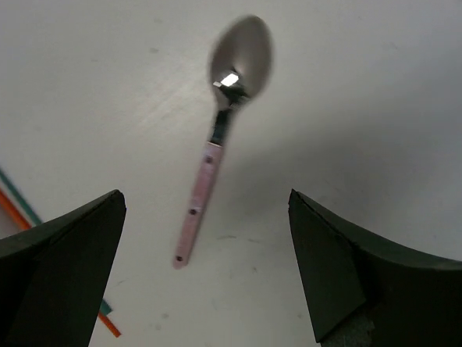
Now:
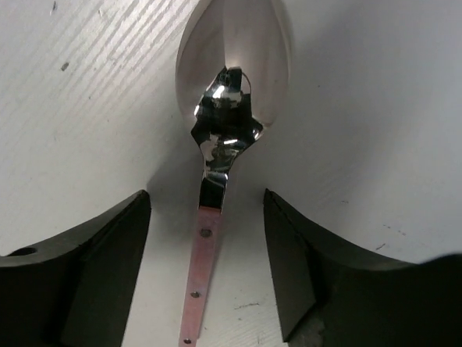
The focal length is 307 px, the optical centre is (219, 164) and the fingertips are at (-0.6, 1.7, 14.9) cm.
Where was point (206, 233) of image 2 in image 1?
[208, 160]
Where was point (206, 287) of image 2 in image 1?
[202, 206]
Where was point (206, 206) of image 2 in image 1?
[212, 141]
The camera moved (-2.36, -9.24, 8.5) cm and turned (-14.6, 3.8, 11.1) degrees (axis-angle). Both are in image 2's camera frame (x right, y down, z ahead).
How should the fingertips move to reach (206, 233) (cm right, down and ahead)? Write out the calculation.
Match in image 1: (208, 160)
Lens distortion: small
With the camera's turn undone = (208, 160) rotated by (14.6, -3.8, -11.1) degrees = (178, 84)
Disparity in y = 84 − 233 = -149 px
Pixels from centre = 84 − 164 = -80 px
Depth = (focal length × move down − pixels from centre × move ahead) ÷ disparity = (307 × (-9.24) − (-80) × 8.5) ÷ (-149) = (-2836.68 − (-680)) ÷ (-149) = -2156.68 ÷ (-149) = 14.5 cm
Right of the camera = (x − centre x) × depth ÷ focal length = (206 − 219) × 14.5 ÷ 307 = -0.6 cm
Down from the camera = (y − centre y) × depth ÷ focal length = (233 − 164) × 14.5 ÷ 307 = 3.3 cm
From the fingertips = (right, down, depth) − fingertips = (-0.6, 3.3, 14.5) − (-0.6, 1.7, 14.9) = (0.0, 1.6, -0.4) cm
Is that point where the fingertips would close? yes
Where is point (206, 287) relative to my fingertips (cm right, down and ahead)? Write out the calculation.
Match in image 1: (202, 206)
Lens distortion: small
With the camera's turn undone = (202, 206) rotated by (14.6, -3.8, -11.1) degrees = (182, 132)
Disparity in y = 132 − 287 = -155 px
Pixels from centre = 132 − 164 = -32 px
Depth = (focal length × move down − pixels from centre × move ahead) ÷ disparity = (307 × (-9.24) − (-32) × 8.5) ÷ (-155) = (-2836.68 − (-272)) ÷ (-155) = -2564.68 ÷ (-155) = 16.5 cm
Right of the camera = (x − centre x) × depth ÷ focal length = (206 − 219) × 16.5 ÷ 307 = -0.7 cm
Down from the camera = (y − centre y) × depth ÷ focal length = (287 − 164) × 16.5 ÷ 307 = 6.6 cm
From the fingertips = (right, down, depth) − fingertips = (-0.7, 6.6, 16.5) − (-0.6, 1.7, 14.9) = (-0.1, 4.9, 1.6) cm
Is that point where the fingertips would close? no
